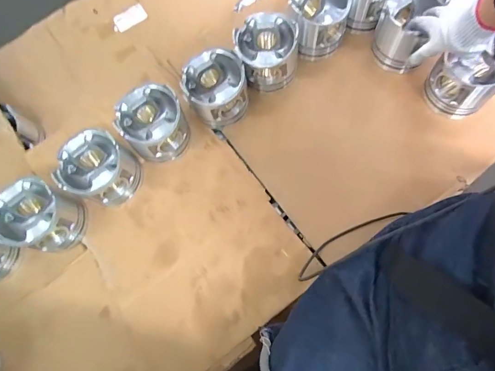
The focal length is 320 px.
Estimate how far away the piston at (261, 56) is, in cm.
60.6
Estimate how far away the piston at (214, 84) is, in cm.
60.7
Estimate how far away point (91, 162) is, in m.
0.520
